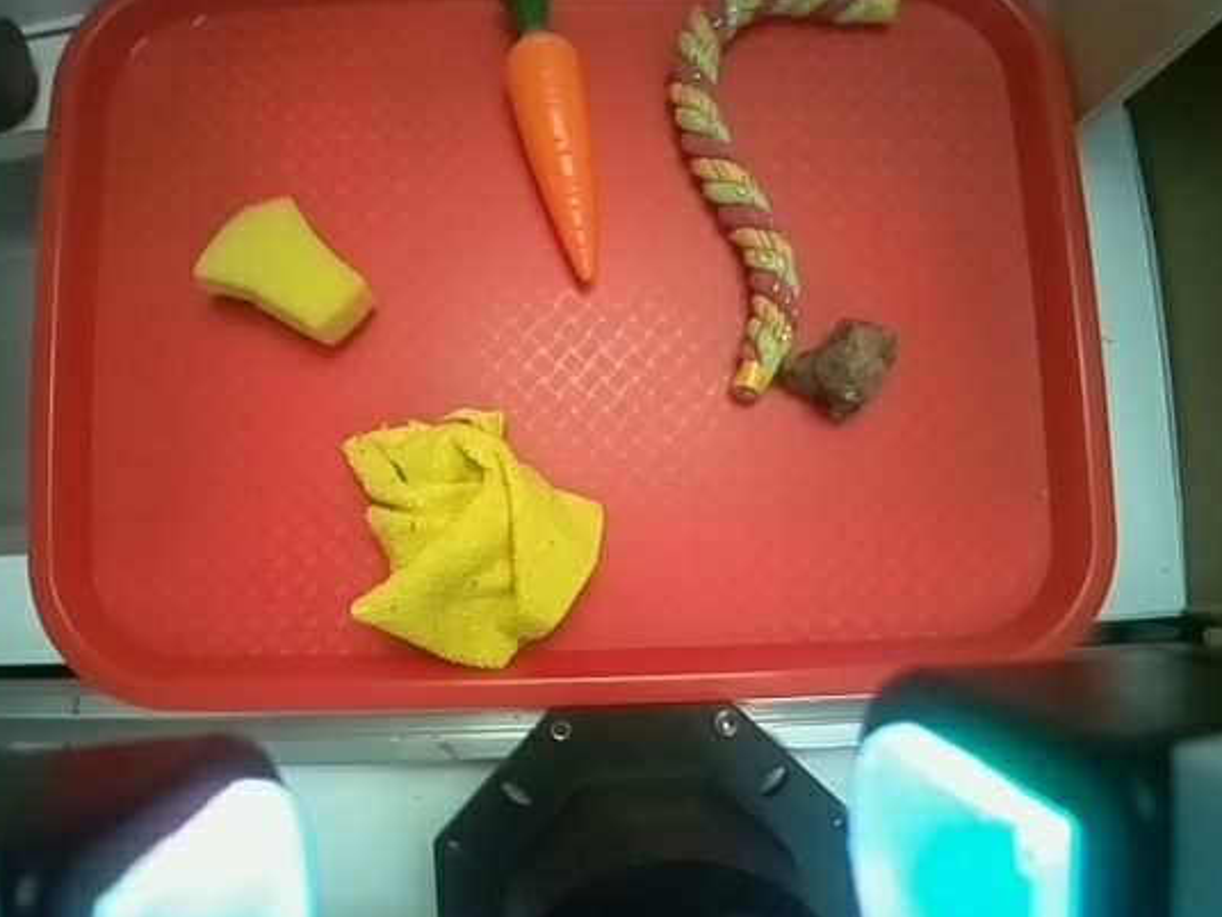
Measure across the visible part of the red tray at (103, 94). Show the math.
Physical size: about 40.5 cm
Opposite edges: (35, 334), (1095, 334)
Size in the image = 1095 - 35 = 1060 px
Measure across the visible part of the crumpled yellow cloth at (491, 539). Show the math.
Physical size: about 7.7 cm
Opposite edges: (382, 545), (603, 533)
Size in the image = sqrt((603 - 382)^2 + (545 - 533)^2) = 221 px
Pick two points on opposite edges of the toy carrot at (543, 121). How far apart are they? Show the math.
Physical size: about 2.6 cm
Opposite edges: (518, 126), (586, 115)
Size in the image = sqrt((586 - 518)^2 + (126 - 115)^2) = 69 px
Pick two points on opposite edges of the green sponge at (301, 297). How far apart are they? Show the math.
Physical size: about 5.7 cm
Opposite edges: (226, 222), (343, 340)
Size in the image = sqrt((343 - 226)^2 + (340 - 222)^2) = 166 px
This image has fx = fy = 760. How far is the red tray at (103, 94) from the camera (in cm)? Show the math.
Depth = focal length * physical size / size in the image = 760 * 40.5 / 1060 = 29.0 cm
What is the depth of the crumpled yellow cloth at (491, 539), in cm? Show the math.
Depth = focal length * physical size / size in the image = 760 * 7.7 / 221 = 26.5 cm
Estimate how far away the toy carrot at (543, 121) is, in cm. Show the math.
Depth = focal length * physical size / size in the image = 760 * 2.6 / 69 = 28.6 cm
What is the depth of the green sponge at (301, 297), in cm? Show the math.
Depth = focal length * physical size / size in the image = 760 * 5.7 / 166 = 26.1 cm
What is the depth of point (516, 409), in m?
0.285
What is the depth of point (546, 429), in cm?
28.5
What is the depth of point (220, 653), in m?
0.278
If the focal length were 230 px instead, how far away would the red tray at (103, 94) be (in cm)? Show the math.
Depth = focal length * physical size / size in the image = 230 * 40.5 / 1060 = 8.8 cm
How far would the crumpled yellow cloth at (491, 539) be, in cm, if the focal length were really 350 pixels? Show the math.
Depth = focal length * physical size / size in the image = 350 * 7.7 / 221 = 12.2 cm
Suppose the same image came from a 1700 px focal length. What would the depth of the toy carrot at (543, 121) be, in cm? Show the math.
Depth = focal length * physical size / size in the image = 1700 * 2.6 / 69 = 64.1 cm
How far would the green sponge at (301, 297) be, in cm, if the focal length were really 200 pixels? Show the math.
Depth = focal length * physical size / size in the image = 200 * 5.7 / 166 = 6.9 cm
